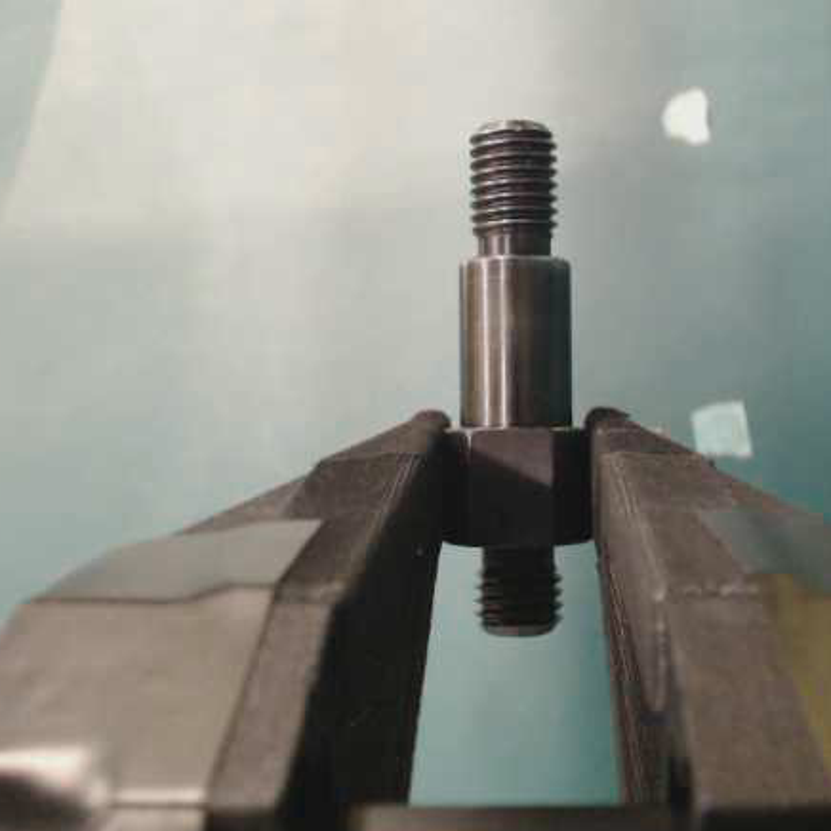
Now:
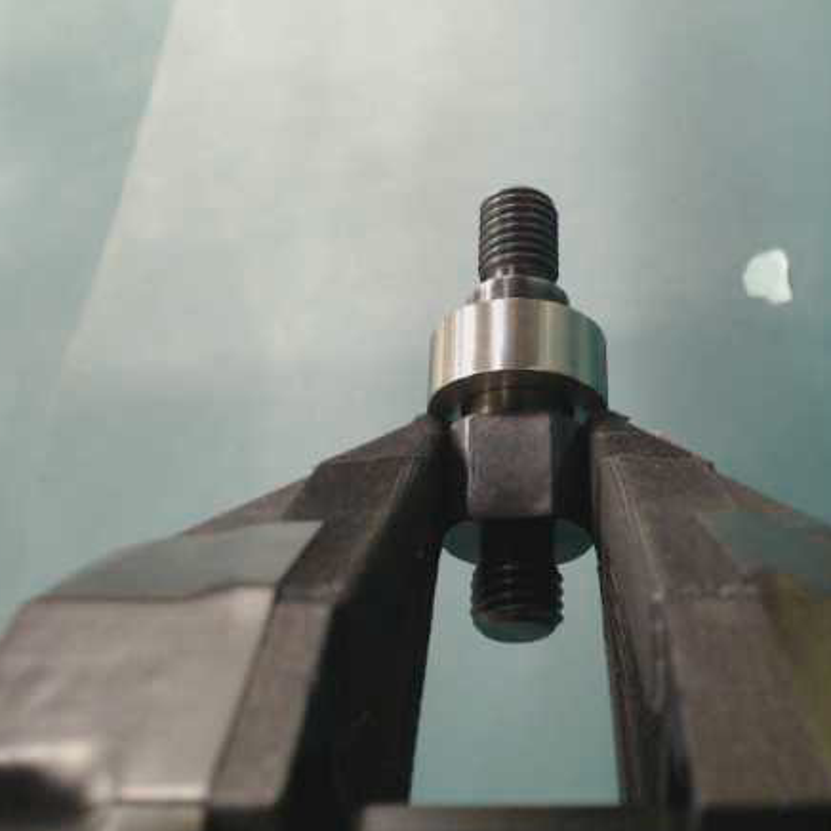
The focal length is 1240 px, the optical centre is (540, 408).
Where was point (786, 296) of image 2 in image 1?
[705, 136]
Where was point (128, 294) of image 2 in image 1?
[63, 147]
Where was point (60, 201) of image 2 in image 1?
out of view
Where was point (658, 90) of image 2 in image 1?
out of view
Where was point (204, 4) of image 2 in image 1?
out of view
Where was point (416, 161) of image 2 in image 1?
[343, 7]
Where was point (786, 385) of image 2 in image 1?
[704, 223]
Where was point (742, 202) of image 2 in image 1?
[664, 44]
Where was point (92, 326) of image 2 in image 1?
[29, 180]
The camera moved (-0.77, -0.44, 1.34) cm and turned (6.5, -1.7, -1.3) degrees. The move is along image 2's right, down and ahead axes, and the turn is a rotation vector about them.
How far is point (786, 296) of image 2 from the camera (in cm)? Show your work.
In image 1: (705, 136)
Lens distortion: small
With the camera's turn undone = (705, 136) rotated by (-6.5, 1.7, 1.3) degrees = (744, 284)
Disparity in x = 744 - 786 = -42 px
Pixels from centre = 744 - 540 = 204 px
Depth = (focal length × move right - pixels from centre × move ahead) / disparity = (1240 × (-0.77) - 204 × 1.34) / (-42) = (-954.8 - 273.36) / (-42) = -1228.16 / (-42) = 29.2 cm
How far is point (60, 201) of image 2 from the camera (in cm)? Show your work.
In image 1: out of view, so can't triangulate
Depth by eye ≈ 32.7 cm
